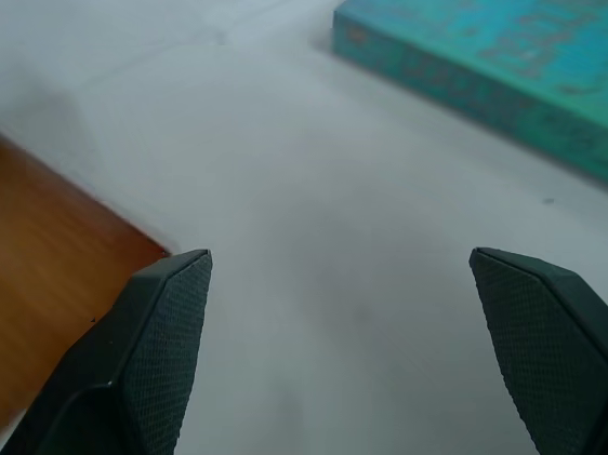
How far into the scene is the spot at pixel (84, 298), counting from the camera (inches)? 8 inches.
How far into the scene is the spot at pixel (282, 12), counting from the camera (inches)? 13 inches.
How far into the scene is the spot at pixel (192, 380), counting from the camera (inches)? 3 inches.
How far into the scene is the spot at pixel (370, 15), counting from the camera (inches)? 11 inches.
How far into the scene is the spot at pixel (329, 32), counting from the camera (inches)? 13 inches.
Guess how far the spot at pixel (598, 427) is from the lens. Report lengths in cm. 6 centimeters.
